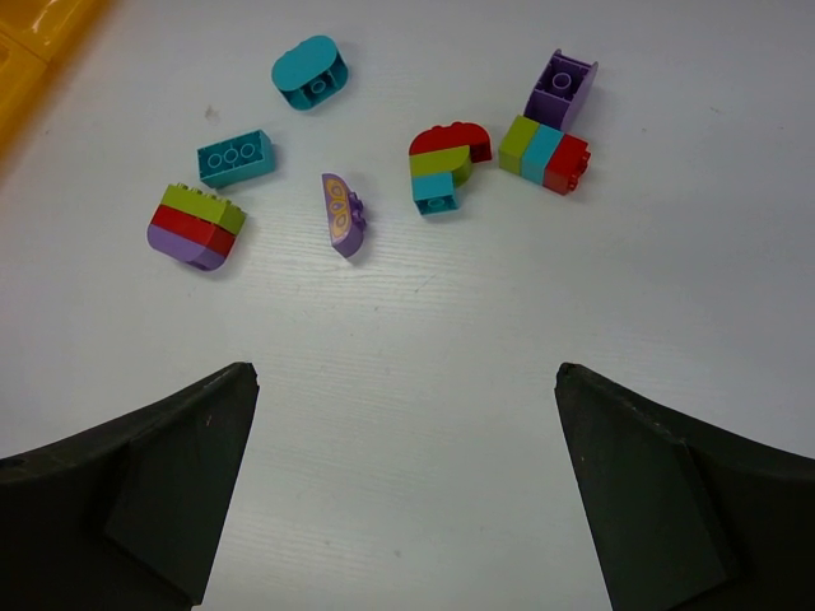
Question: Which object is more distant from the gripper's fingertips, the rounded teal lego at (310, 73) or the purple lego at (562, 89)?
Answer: The rounded teal lego

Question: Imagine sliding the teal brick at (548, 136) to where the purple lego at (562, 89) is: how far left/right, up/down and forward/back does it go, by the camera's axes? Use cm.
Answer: Right by 1 centimetre, up by 3 centimetres, back by 0 centimetres

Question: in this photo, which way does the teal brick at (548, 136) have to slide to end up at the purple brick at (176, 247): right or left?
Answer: Left

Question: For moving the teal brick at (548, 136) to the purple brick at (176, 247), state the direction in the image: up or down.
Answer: Down

